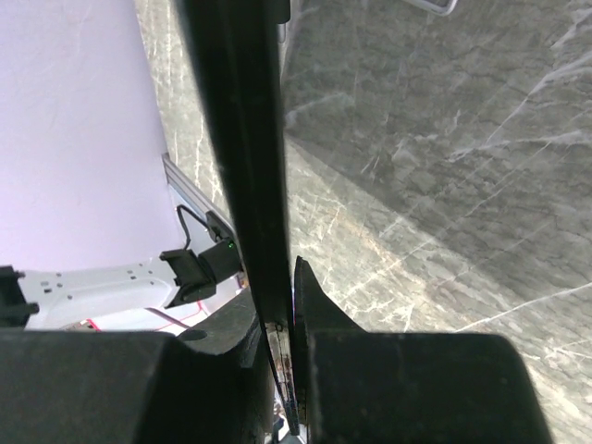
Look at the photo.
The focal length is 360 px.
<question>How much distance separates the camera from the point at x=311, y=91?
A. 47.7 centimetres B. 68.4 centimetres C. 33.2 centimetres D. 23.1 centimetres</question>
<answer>C</answer>
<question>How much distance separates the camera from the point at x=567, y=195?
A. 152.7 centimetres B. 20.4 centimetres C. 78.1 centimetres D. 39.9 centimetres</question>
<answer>B</answer>
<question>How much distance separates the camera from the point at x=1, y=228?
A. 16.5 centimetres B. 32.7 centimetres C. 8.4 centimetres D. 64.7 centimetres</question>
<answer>D</answer>
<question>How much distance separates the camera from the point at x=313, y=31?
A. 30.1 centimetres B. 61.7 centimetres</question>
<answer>A</answer>
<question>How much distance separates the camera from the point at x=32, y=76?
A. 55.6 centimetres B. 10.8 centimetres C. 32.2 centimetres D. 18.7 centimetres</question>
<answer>A</answer>
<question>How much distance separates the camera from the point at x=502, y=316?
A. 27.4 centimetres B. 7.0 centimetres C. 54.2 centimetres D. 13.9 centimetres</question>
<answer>A</answer>
